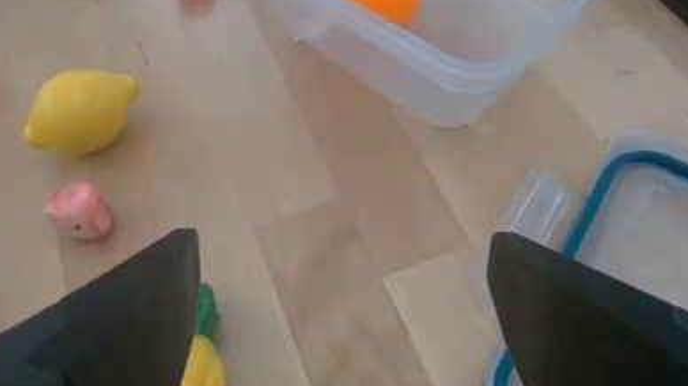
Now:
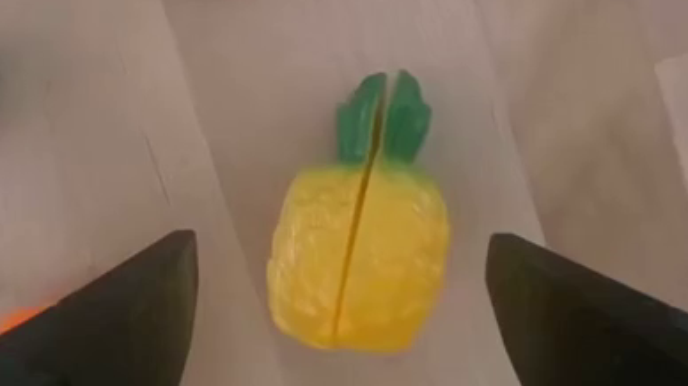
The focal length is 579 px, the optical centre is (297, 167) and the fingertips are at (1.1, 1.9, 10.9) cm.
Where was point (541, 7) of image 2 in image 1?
[303, 249]
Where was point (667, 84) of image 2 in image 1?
[392, 289]
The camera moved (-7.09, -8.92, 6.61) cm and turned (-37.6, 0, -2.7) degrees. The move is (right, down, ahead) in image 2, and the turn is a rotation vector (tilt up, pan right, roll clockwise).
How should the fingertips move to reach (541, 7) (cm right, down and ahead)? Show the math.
In image 1: (303, 249)
Lens distortion: small
Corrected for the turn = (303, 249) rotated by (37.6, 0, 2.7) degrees = (310, -161)
Shift in x = 310 - 541 = -231 px
Pixels from centre = 310 - 297 = 13 px
Depth = (focal length × move right - pixels from centre × move ahead) / shift = (579 × (-7.09) - 13 × 6.61) / (-231) = (-4105.11 - 85.93) / (-231) = -4191.04 / (-231) = 18.1 cm
Right of the camera = (x - centre x) × depth / focal length = (541 - 297) × 18.1 / 579 = 7.6 cm
Down from the camera = (y - centre y) × depth / focal length = (7 - 167) × 18.1 / 579 = -5.0 cm
From the fingertips = (right, down, depth) - fingertips = (7.6, -5.0, 18.1) - (1.1, 1.9, 10.9) = (6.5, -6.9, 7.2) cm
Between the fingers? no
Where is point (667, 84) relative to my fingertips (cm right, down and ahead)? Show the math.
In image 1: (392, 289)
Lens distortion: small
Corrected for the turn = (392, 289) rotated by (37.6, 0, 2.7) degrees = (403, -106)
Shift in x = 403 - 667 = -264 px
Pixels from centre = 403 - 297 = 106 px
Depth = (focal length × move right - pixels from centre × move ahead) / shift = (579 × (-7.09) - 106 × 6.61) / (-264) = (-4105.11 - 700.66) / (-264) = -4805.77 / (-264) = 18.2 cm
Right of the camera ≈ 11.8 cm
Down from the camera ≈ -2.6 cm
From the fingertips = (right, down, depth) - fingertips = (11.8, -2.6, 18.2) - (1.1, 1.9, 10.9) = (10.7, -4.5, 7.3) cm
Between the fingers? no
